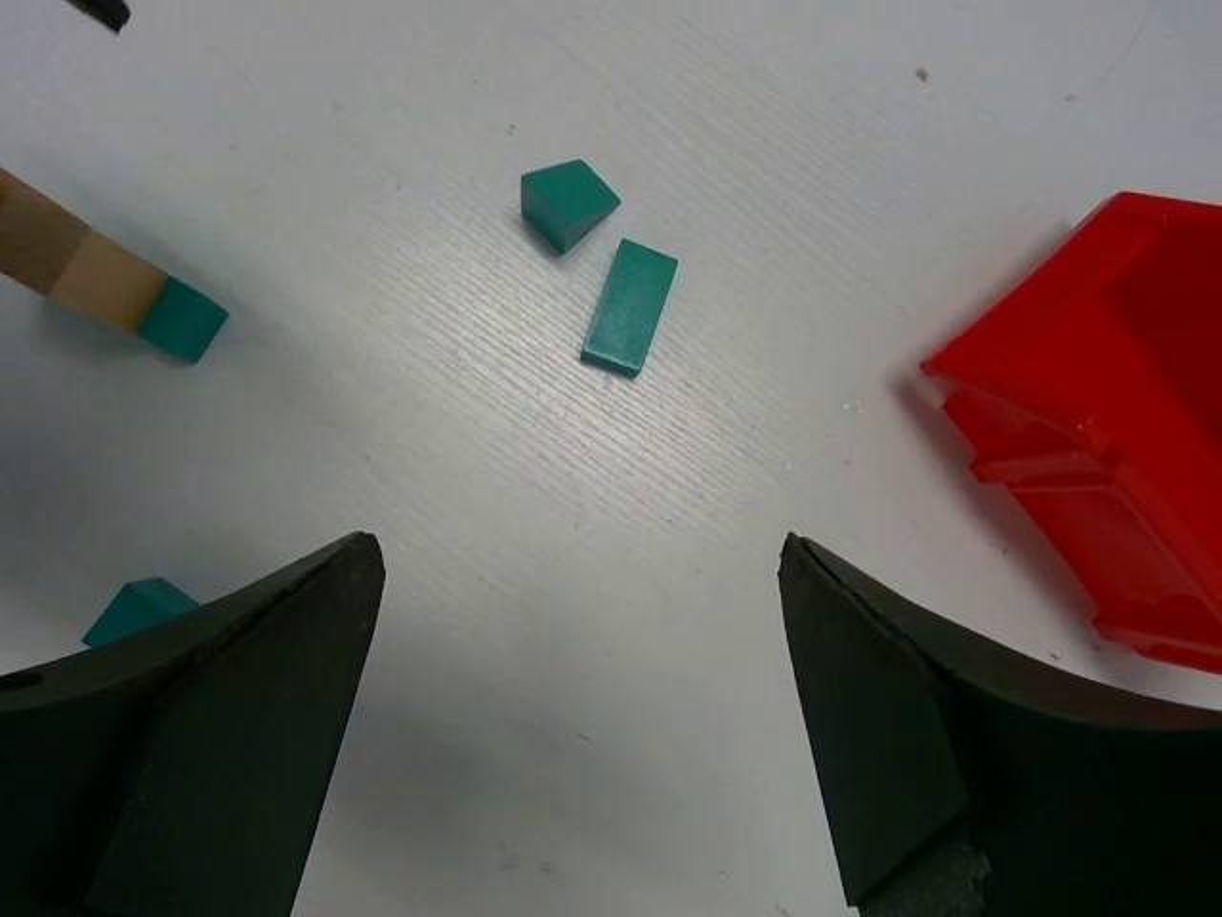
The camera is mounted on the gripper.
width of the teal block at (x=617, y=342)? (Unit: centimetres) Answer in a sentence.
The teal block at (x=617, y=342) is roughly 2.4 cm across.
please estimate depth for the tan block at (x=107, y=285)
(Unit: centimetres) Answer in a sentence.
As far as I can tell, the tan block at (x=107, y=285) is 23.7 cm from the camera.
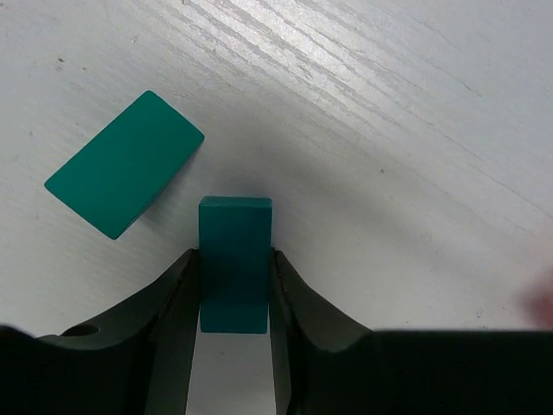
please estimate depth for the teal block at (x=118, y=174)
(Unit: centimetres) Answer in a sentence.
As far as I can tell, the teal block at (x=118, y=174) is 11.9 cm from the camera.
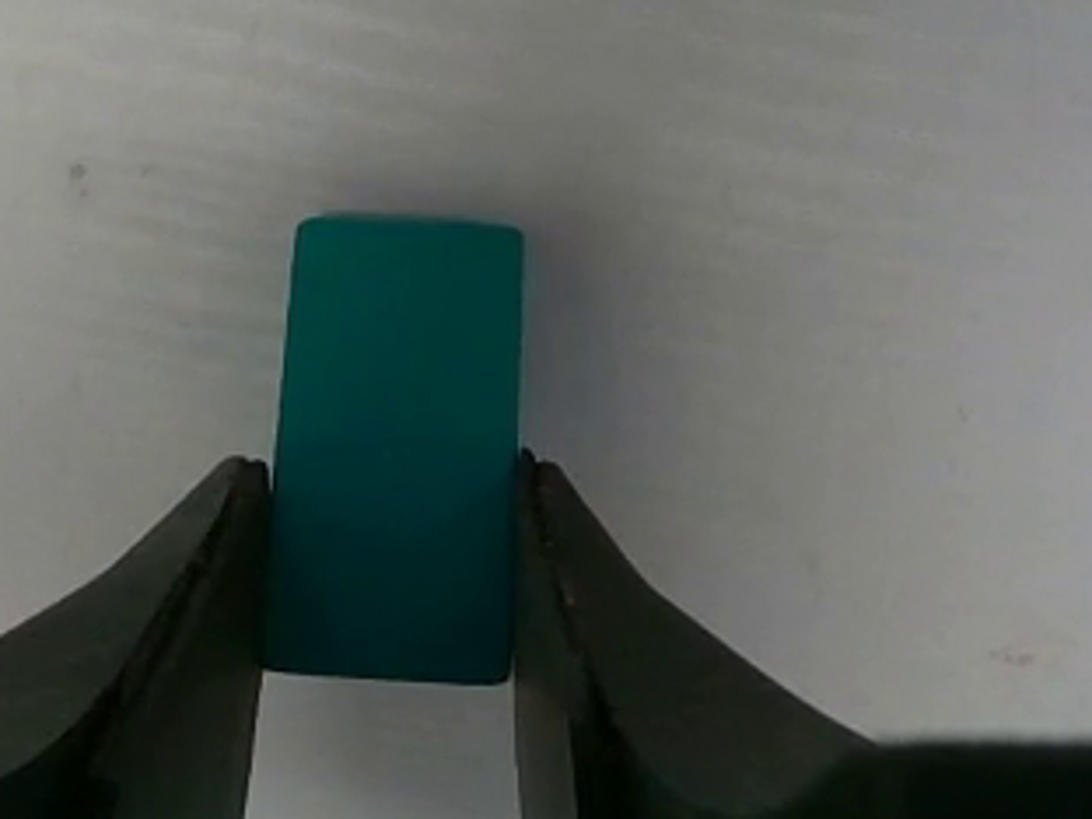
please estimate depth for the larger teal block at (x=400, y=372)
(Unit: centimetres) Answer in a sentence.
As far as I can tell, the larger teal block at (x=400, y=372) is 14.3 cm from the camera.
